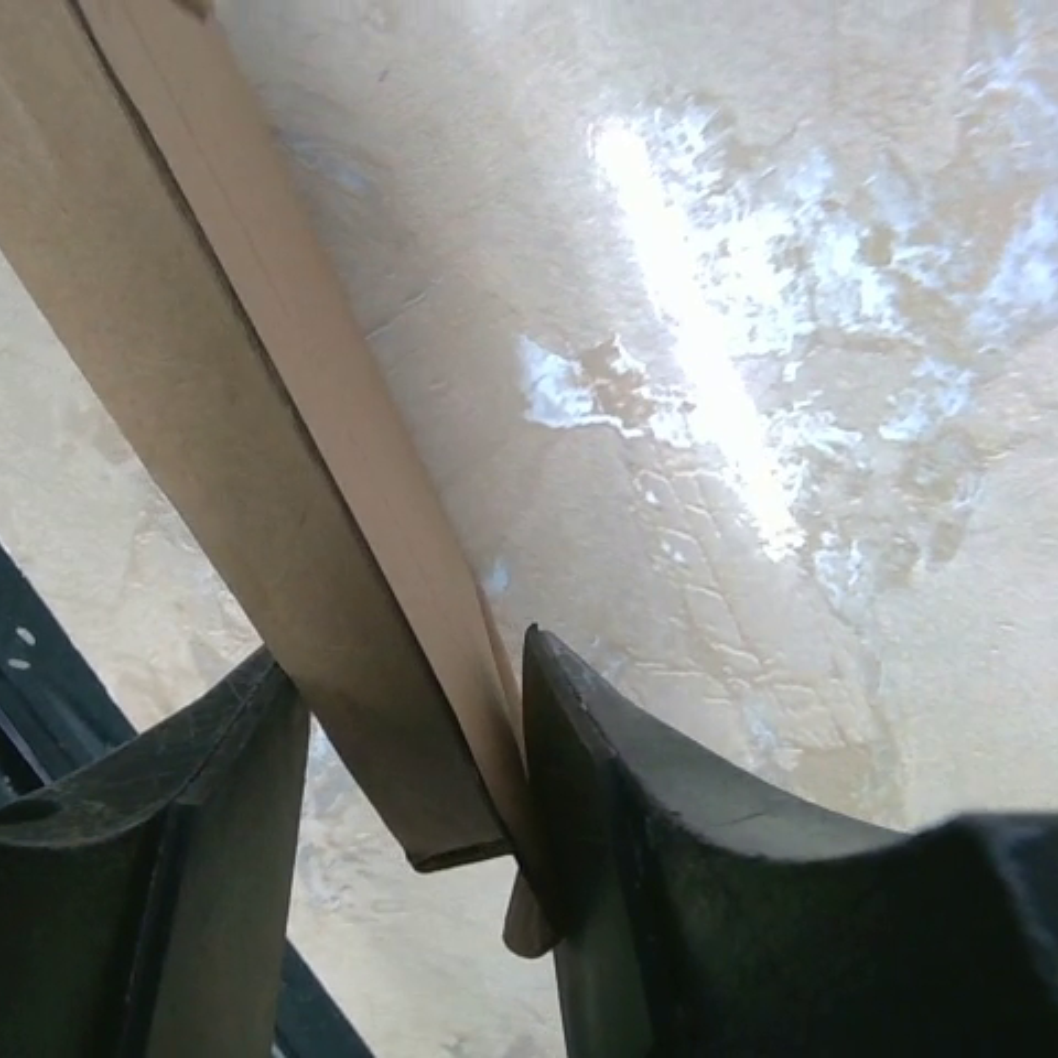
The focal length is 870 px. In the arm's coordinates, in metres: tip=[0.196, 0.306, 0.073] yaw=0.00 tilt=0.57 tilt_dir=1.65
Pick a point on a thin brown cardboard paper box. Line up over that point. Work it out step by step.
Thin brown cardboard paper box: at (100, 131)
Spot straight below the gripper: (414, 646)
Gap right in the image ≈ -0.026 m
Gap up in the image ≈ 0.075 m
Image right, in the arm's axes = (cos(yaw), sin(yaw)) = (cos(0.00), sin(0.00)) = (1.000, 0.000)
Image up, in the arm's axes = (-sin(yaw), cos(yaw)) = (0.000, 1.000)
Move = gap right × image right + gap up × image up = -0.026 × (1.000, 0.000) + 0.075 × (0.000, 1.000) = (-0.026, 0.075) m
Target = tip + move = (0.196, 0.306) + (-0.026, 0.075) = (0.170, 0.381) m
Distance to move = √((-0.026)² + 0.075²) = 0.079 m
Lined up already (within 0.02 m)? 0.079 ≥ 0.02, so no
